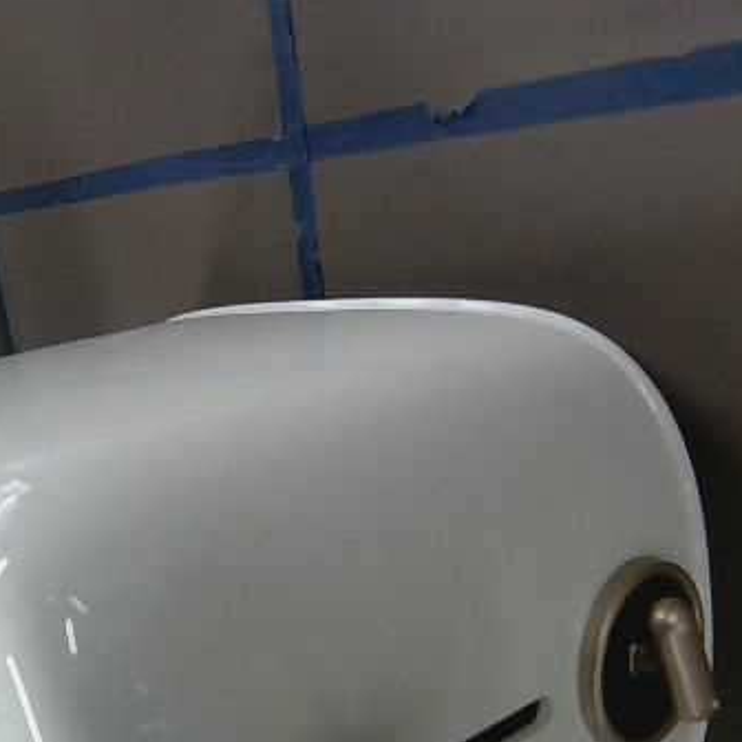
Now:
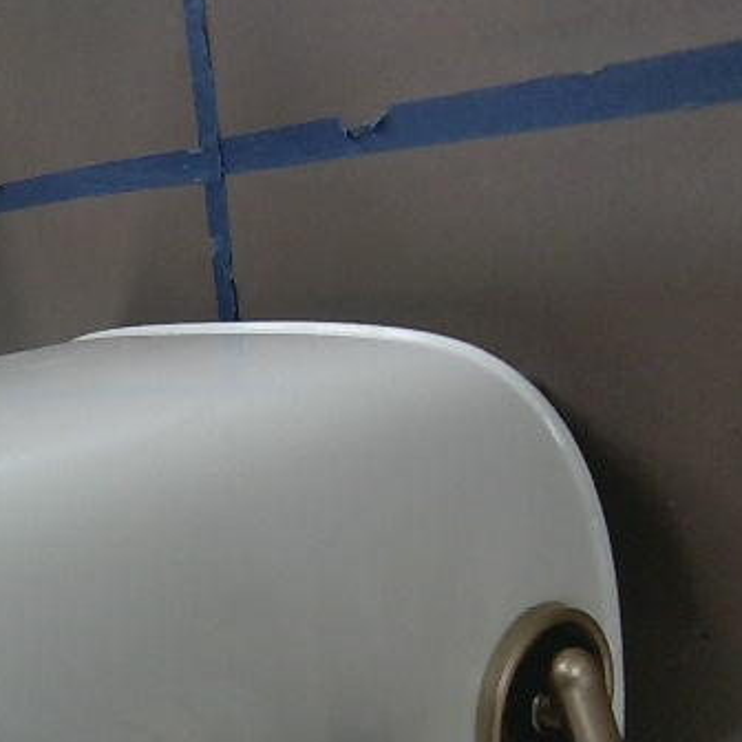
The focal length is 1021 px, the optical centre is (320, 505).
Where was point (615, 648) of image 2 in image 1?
[705, 598]
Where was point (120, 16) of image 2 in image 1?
[202, 10]
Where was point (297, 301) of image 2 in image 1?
[383, 280]
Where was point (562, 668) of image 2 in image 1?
[659, 616]
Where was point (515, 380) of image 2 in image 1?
[608, 347]
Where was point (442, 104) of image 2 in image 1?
[531, 88]
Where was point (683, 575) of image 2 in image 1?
out of view
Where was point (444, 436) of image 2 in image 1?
[550, 403]
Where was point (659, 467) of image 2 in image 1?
out of view
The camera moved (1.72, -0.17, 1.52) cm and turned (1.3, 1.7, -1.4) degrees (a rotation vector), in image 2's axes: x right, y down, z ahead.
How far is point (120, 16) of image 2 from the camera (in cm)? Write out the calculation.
In image 1: (202, 10)
Lens distortion: small
Without the rotation = (202, 10) rotated by (-1.3, -1.7, 1.4) degrees = (184, 33)
Parallax in x = 184 - 120 = 64 px
Pixels from centre = 184 - 320 = -136 px
Depth = (focal length · move right - pixels from centre · move ahead) / parallax = (1021 · 1.72 - (-136) · 1.52) / 64 = (1756.12 - (-206.72)) / 64 = 1962.84 / 64 = 30.7 cm
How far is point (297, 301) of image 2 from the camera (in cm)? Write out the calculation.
In image 1: (383, 280)
Lens distortion: small
Without the rotation = (383, 280) rotated by (-1.3, -1.7, 1.4) degrees = (358, 306)
Parallax in x = 358 - 297 = 61 px
Pixels from centre = 358 - 320 = 38 px
Depth = (focal length · move right - pixels from centre · move ahead) / parallax = (1021 · 1.72 - 38 · 1.52) / 61 = (1756.12 - 57.76) / 61 = 1698.36 / 61 = 27.8 cm
